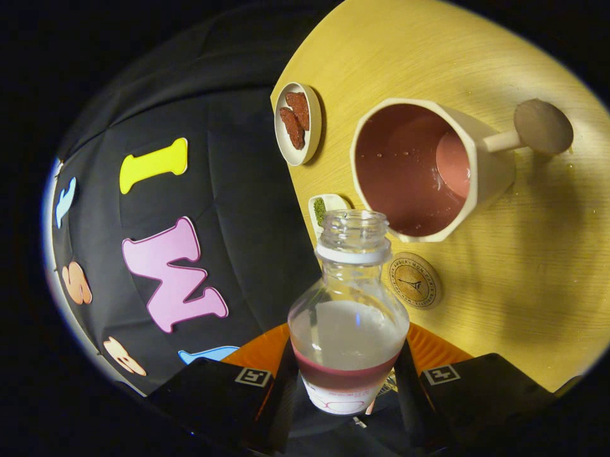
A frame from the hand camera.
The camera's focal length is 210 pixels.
Q: At what distance from the camera does the round cork coaster seen at (414,280) appear, in meters? Just the number.
A: 0.23
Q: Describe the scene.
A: A gripper holds an open clear plastic bottle near a light wooden table. On the table are a faceted cream container with a reddish inside, small dishes with food-like items, and a round coaster. Colourful letters lie on black cloth beside it.
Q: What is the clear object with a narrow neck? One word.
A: Bottle
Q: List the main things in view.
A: Bottle, faceted pot, small dishes, round coaster, colourful letters, gripper
